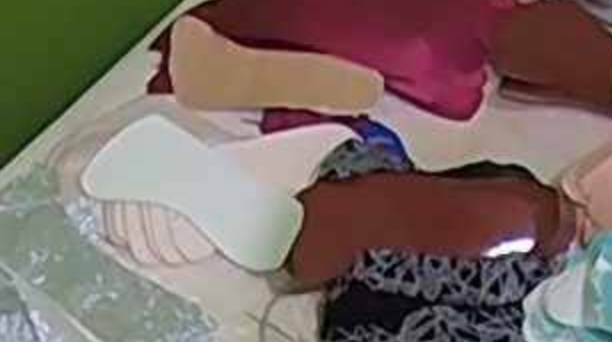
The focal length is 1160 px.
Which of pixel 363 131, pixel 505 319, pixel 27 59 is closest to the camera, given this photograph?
pixel 505 319

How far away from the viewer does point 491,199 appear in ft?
2.691

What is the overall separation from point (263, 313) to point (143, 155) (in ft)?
0.474

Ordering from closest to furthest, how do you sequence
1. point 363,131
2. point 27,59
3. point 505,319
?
point 505,319, point 363,131, point 27,59

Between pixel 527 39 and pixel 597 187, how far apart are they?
15.3 cm

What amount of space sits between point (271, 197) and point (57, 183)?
6.16 inches

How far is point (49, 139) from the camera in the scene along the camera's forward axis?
0.872m

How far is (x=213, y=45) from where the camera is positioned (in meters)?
0.914

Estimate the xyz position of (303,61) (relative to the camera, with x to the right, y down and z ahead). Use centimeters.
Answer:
(-0.2, -8.6, 90.6)

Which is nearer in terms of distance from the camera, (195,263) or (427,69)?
(195,263)

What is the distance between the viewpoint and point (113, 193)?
82.1 centimetres

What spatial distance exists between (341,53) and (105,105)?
0.189 meters

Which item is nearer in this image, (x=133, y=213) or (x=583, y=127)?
(x=133, y=213)

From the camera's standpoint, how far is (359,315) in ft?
2.561

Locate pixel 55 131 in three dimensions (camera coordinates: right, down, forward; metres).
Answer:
(-0.189, -0.030, 0.871)

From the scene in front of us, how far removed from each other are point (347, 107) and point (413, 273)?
16.7 centimetres

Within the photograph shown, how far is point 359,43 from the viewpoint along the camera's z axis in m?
0.920

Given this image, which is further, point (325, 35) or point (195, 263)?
point (325, 35)

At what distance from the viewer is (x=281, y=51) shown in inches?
35.92

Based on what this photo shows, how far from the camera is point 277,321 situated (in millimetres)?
784

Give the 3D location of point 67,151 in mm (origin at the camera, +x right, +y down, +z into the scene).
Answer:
(-174, -15, 844)

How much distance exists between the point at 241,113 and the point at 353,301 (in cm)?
19.1

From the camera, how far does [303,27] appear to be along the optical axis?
3.038 feet
